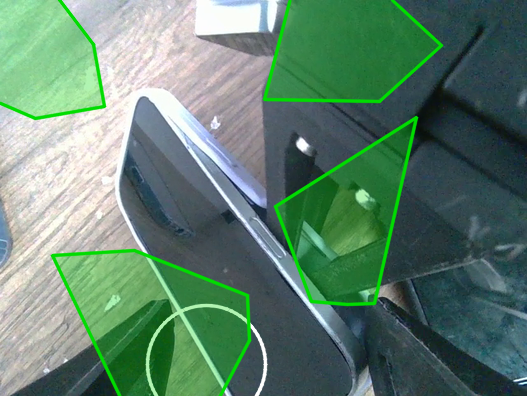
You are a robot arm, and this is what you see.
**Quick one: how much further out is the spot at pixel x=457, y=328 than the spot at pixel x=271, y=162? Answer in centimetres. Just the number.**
3.3

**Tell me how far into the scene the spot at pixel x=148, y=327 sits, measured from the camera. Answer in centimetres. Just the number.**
7.7

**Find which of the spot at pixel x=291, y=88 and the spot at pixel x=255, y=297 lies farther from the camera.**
spot at pixel x=255, y=297

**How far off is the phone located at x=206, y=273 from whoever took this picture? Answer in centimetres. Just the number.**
13.0

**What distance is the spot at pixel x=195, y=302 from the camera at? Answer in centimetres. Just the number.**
14.1

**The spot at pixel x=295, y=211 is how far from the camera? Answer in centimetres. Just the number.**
10.3

